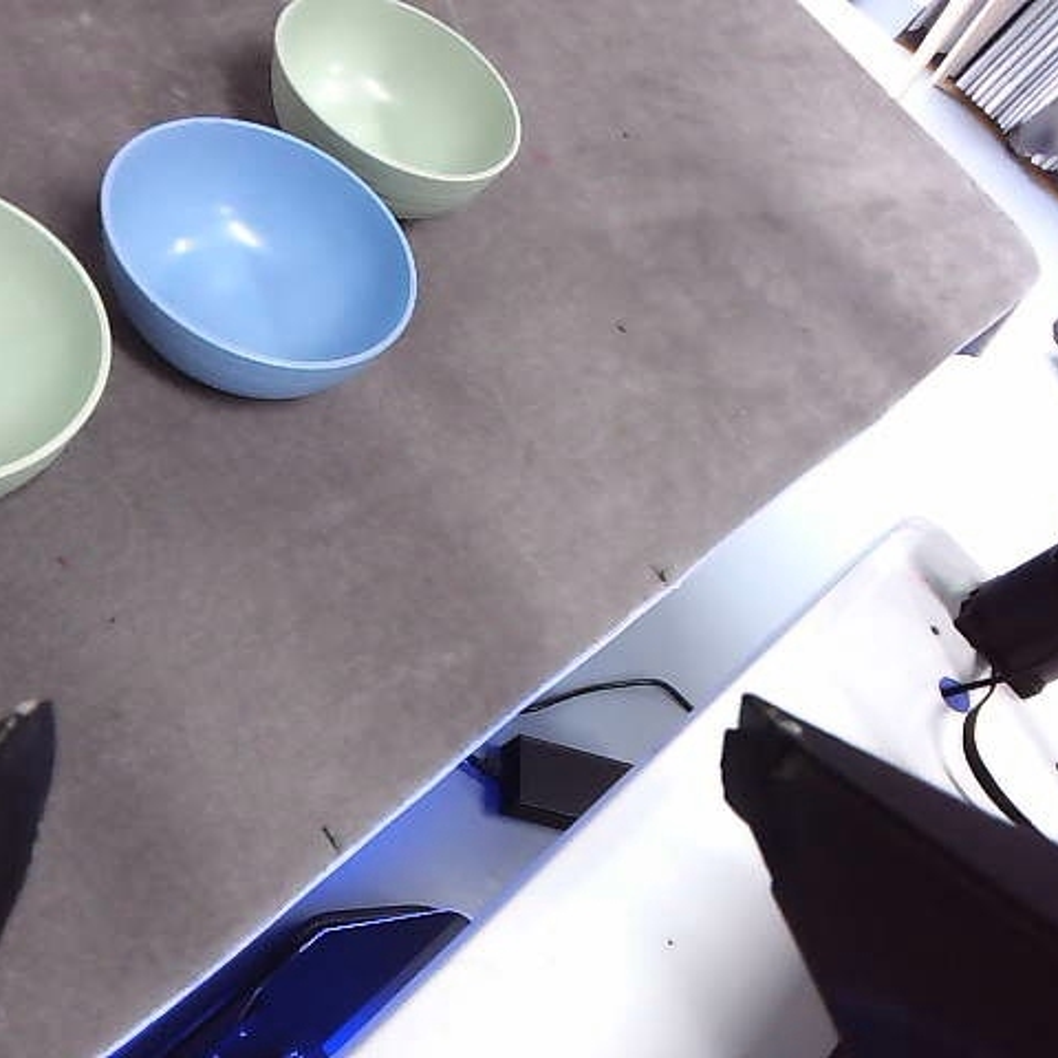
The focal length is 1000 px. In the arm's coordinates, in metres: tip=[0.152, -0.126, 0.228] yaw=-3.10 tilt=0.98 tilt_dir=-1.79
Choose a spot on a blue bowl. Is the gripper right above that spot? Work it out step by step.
Blue bowl: at (252, 252)
Where the gripper would land: (131, 993)
Offset right in the picture: about 0.008 m
Offset up in the picture: about 0.322 m
Picture right, in the arm's axes = (cos(yaw), sin(yaw)) = (cos(-3.10), sin(-3.10)) = (-0.999, -0.042)
Picture up, in the arm's axes = (-sin(yaw), cos(yaw)) = (0.042, -0.999)
Move = offset right * picture right + offset up * picture up = 0.008 * (-0.999, -0.042) + 0.322 * (0.042, -0.999) = (0.006, -0.322) m
Goal = tip + move = (0.152, -0.126) + (0.006, -0.322) = (0.158, -0.448) m
Distance to move = sqrt(0.006^2 + (-0.322)^2) = 0.322 m
Lined up (within 0.02 m)? 0.322 >= 0.02, so no
